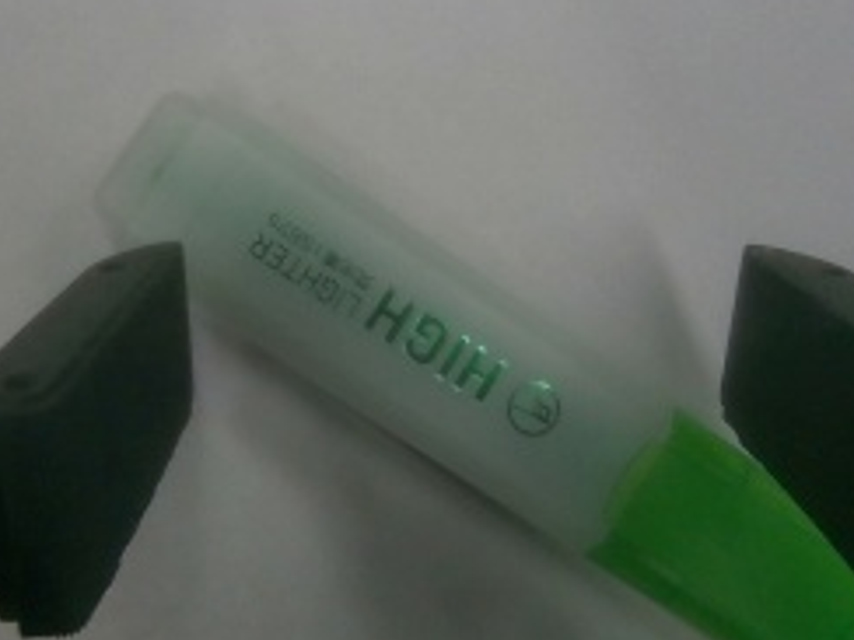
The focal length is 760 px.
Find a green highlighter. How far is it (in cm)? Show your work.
Position in the image: (561, 428)
Opposite edges: (456, 469), (547, 324)
Apparent size = √((547 − 456)² + (469 − 324)²) = 171 px
Real size ≈ 2.3 cm
Distance = focal length × real size / apparent size = 760 × 2.3 / 171 = 10.2 cm
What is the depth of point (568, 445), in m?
0.100
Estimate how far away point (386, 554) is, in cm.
11.2
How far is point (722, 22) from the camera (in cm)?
12.0
